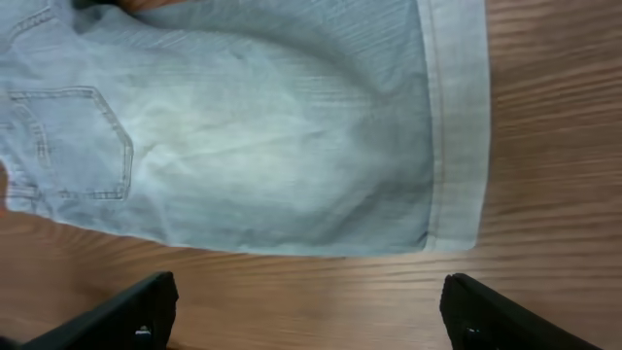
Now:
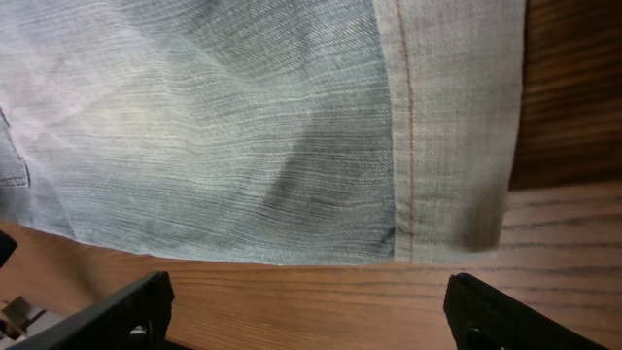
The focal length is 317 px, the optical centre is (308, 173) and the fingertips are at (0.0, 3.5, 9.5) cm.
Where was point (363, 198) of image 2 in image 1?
[413, 216]
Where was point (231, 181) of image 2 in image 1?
[325, 205]
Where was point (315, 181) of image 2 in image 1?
[385, 206]
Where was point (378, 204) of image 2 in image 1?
[421, 219]
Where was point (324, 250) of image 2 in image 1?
[383, 245]
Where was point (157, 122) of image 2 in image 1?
[281, 166]
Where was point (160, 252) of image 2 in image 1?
[258, 250]
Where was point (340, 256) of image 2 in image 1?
[393, 248]
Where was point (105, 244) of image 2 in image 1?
[202, 246]
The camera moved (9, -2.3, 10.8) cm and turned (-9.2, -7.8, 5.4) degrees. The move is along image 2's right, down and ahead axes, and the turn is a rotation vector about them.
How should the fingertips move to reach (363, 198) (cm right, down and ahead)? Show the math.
In image 1: (413, 216)
Lens distortion: small
Without the rotation = (413, 216) rotated by (9.2, 7.8, -5.4) degrees = (464, 153)
Parallax in x = 464 - 363 = 101 px
Pixels from centre = 464 - 308 = 156 px
Depth = (focal length * move right - pixels from centre * move ahead) / parallax = (317 * 9 - 156 * 10.8) / 101 = (2853 - 1684.8) / 101 = 1168.2 / 101 = 11.6 cm
Right of the camera = (x - centre x) * depth / focal length = (363 - 308) * 11.6 / 317 = 2.0 cm
Down from the camera = (y - centre y) * depth / focal length = (198 - 173) * 11.6 / 317 = 0.9 cm
From the fingertips = (right, down, depth) - fingertips = (2.0, 0.9, 11.6) - (0.0, 3.5, 9.5) = (2.0, -2.6, 2.1) cm
Between the fingers? no
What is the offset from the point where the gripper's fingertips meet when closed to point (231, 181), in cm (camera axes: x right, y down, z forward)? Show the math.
In image 1: (325, 205)
Lens distortion: small
Without the rotation = (325, 205) rotated by (9.2, 7.8, -5.4) degrees = (369, 150)
Parallax in x = 369 - 231 = 138 px
Pixels from centre = 369 - 308 = 61 px
Depth = (focal length * move right - pixels from centre * move ahead) / parallax = (317 * 9 - 61 * 10.8) / 138 = (2853 - 658.8) / 138 = 2194.2 / 138 = 15.9 cm
Right of the camera = (x - centre x) * depth / focal length = (231 - 308) * 15.9 / 317 = -3.9 cm
Down from the camera = (y - centre y) * depth / focal length = (181 - 173) * 15.9 / 317 = 0.4 cm
From the fingertips = (right, down, depth) - fingertips = (-3.9, 0.4, 15.9) - (0.0, 3.5, 9.5) = (-3.9, -3.1, 6.4) cm
Between the fingers? no
